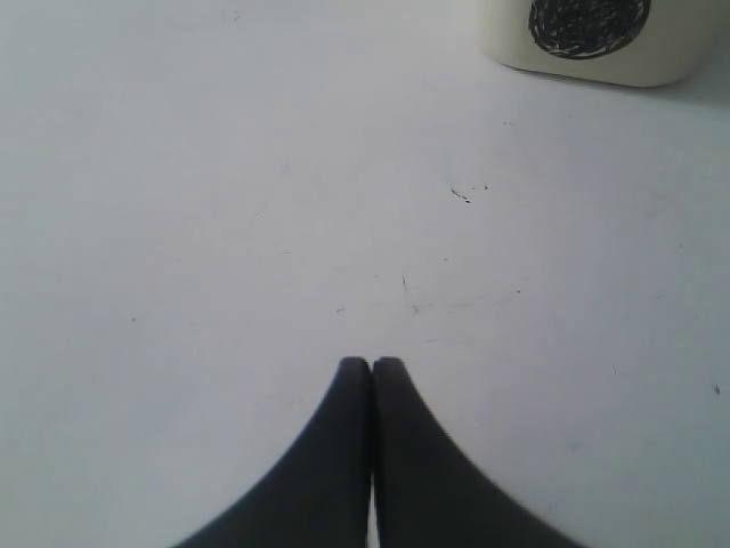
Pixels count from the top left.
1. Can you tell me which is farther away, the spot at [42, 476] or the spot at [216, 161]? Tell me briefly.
The farther one is the spot at [216, 161].
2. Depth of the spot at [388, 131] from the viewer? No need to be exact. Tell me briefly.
Estimated at 35 centimeters.
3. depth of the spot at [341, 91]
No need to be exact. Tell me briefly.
Somewhere near 38 centimeters.
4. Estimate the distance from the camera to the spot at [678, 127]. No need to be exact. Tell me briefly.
36 centimeters, roughly.
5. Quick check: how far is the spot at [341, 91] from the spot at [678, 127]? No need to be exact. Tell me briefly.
Straight line: 22 centimeters.
